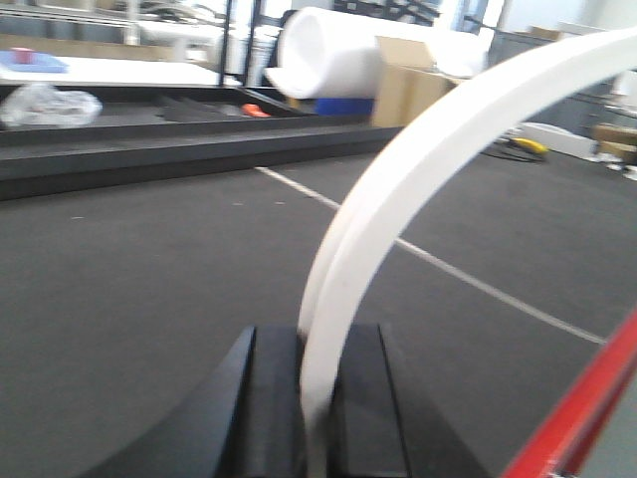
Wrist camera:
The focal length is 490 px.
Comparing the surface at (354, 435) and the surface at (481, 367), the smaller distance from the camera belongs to the surface at (354, 435).
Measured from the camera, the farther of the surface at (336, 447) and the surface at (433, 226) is the surface at (433, 226).
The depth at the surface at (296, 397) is 9.0 centimeters.
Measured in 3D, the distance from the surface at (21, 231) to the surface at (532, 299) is 89.9 centimeters.
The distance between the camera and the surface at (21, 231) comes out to 80.4 centimeters.
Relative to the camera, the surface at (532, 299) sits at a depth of 91.5 centimeters.
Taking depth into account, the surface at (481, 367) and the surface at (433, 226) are 49.1 centimeters apart.
